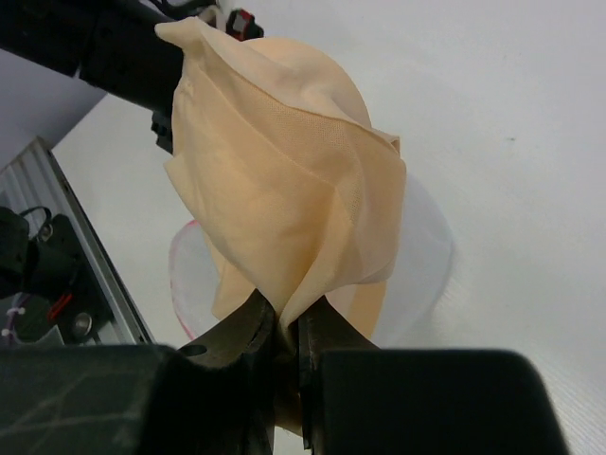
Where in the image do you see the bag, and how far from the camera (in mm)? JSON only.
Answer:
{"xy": [417, 255], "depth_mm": 346}

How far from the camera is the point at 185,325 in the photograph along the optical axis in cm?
40.6

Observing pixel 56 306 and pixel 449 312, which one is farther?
pixel 56 306

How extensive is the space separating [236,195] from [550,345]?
29.4cm

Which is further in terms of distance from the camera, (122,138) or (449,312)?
(122,138)

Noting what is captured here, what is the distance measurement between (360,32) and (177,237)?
0.335 meters

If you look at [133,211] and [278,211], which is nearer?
[278,211]

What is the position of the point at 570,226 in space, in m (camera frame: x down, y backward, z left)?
(-0.004, -0.311, -0.223)

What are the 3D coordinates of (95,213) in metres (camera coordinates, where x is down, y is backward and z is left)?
(-0.023, -0.515, 0.290)

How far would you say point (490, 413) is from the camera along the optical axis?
0.099ft

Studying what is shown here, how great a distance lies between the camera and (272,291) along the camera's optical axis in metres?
0.107

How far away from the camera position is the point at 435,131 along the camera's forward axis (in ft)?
1.248

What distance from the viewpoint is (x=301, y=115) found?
3.94 inches

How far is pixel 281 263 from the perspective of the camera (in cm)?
10.7

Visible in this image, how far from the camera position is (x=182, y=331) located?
0.405 metres

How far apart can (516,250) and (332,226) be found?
0.278 metres

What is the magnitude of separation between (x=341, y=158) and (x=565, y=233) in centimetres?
29.6

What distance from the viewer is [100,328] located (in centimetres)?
43.7
